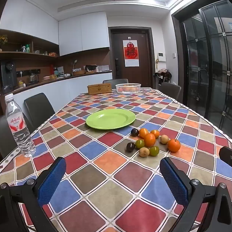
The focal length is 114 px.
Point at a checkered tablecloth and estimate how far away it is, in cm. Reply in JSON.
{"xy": [95, 194], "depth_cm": 20.1}
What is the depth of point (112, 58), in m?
2.115
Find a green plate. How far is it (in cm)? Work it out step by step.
Location: (110, 119)
Edges: (86, 122), (135, 116)
Size in pixels = √((135 - 86)² + (122 - 116)²) = 49 px
True size ≈ 21.7 cm
Distance = focal length × true size / size in pixels = 114 × 21.7 / 49 = 50.5 cm
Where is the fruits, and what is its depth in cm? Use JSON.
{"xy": [148, 142], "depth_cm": 31.1}
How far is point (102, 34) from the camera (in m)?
1.639
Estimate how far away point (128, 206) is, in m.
0.170
